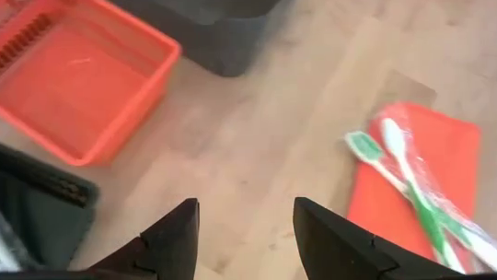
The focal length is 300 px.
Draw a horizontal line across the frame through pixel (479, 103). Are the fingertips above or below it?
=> Below.
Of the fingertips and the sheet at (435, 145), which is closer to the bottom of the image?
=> The fingertips.
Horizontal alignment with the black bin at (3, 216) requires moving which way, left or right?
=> Left.
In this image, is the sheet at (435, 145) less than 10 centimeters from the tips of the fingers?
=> No.
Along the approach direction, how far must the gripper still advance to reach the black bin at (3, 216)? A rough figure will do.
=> 8 centimeters.
